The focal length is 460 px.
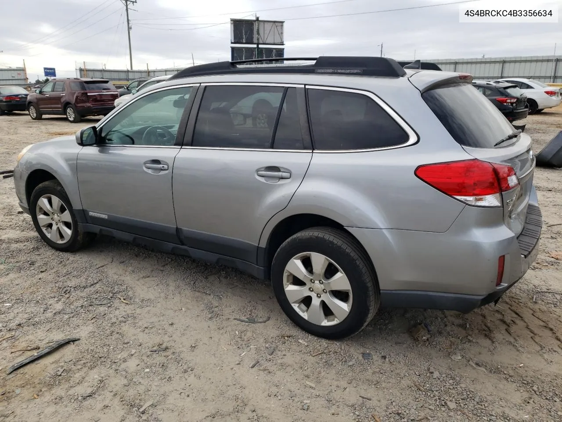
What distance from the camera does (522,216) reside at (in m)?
2.90

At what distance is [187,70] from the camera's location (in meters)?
3.77

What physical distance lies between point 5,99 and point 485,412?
25.4m

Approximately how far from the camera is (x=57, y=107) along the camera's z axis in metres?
18.4

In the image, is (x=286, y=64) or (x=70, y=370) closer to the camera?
(x=70, y=370)

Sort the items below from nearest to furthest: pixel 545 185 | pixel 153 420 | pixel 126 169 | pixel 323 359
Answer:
pixel 153 420, pixel 323 359, pixel 126 169, pixel 545 185

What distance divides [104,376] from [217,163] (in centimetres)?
155

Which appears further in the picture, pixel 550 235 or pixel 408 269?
pixel 550 235

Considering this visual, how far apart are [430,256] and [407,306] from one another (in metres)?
0.37

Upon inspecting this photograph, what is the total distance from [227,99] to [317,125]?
2.72 ft

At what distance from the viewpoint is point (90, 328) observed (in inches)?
128

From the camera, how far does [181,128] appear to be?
11.7 feet

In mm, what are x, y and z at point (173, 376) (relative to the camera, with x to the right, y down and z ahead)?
(-644, 990, 2721)

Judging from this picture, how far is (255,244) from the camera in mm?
3230

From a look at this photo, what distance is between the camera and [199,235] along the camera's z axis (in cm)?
350

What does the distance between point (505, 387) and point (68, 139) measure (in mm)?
4151

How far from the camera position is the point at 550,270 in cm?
412

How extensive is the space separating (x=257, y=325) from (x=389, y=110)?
174cm

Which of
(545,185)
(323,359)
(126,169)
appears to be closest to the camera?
(323,359)

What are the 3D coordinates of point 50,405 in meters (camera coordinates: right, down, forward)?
(-1.26, 1.06, 2.49)

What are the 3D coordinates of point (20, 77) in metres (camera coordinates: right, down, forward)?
(-28.67, -14.66, 50.09)

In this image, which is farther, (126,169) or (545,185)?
(545,185)

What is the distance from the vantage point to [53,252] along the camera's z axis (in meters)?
4.62
